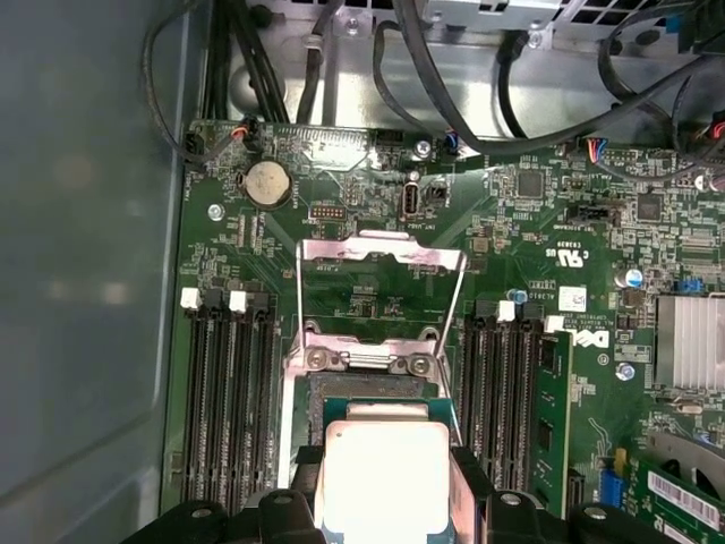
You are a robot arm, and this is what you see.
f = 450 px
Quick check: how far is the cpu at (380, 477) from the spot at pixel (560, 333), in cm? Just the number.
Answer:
9.4
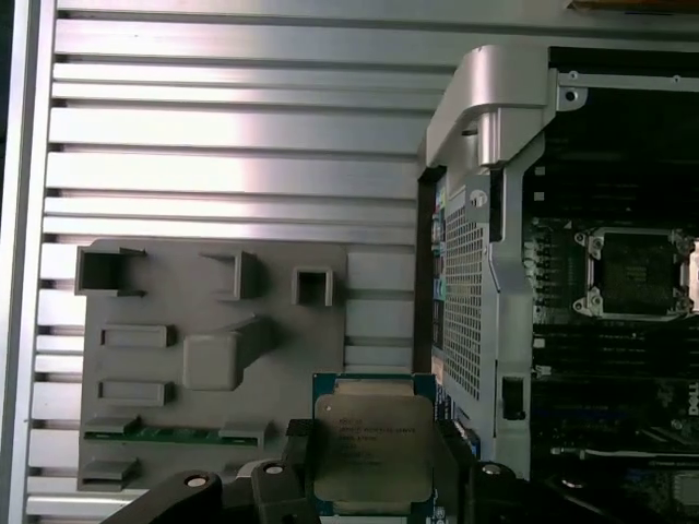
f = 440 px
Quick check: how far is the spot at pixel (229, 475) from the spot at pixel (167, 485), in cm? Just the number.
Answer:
28.3
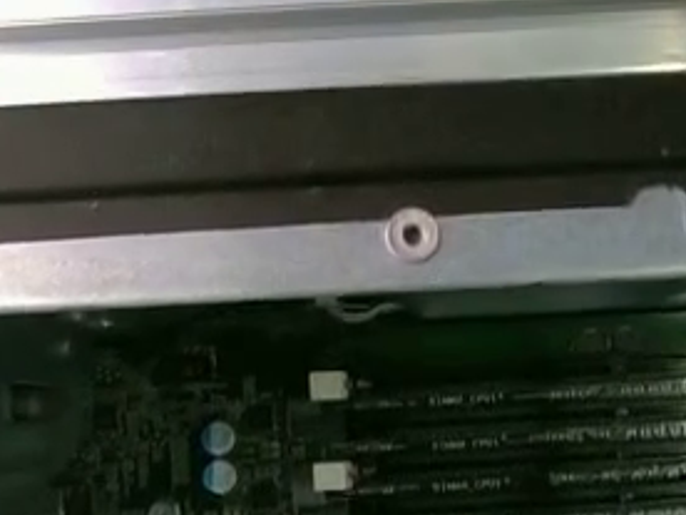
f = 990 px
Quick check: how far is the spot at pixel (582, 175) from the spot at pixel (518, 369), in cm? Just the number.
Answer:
15.1
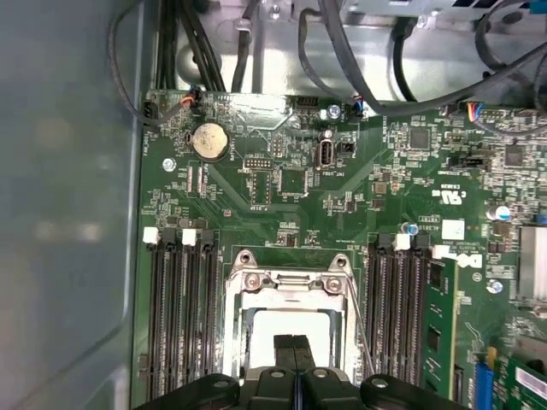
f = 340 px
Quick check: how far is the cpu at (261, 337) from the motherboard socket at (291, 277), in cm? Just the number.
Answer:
3.7
